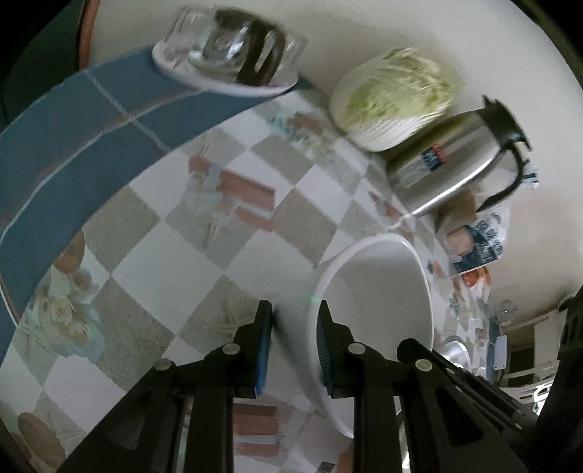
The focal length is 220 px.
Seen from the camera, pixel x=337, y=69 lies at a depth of 33.8cm.
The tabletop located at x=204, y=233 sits 17.5cm from the camera.
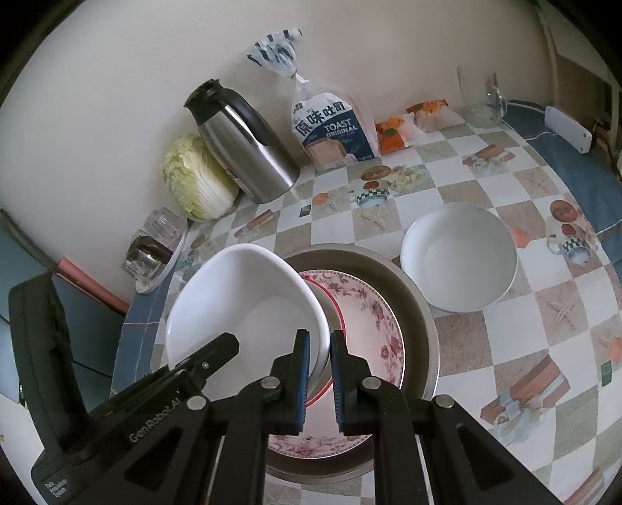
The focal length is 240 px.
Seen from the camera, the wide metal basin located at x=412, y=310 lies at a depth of 18.5cm.
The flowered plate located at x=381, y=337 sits 20.3cm from the camera.
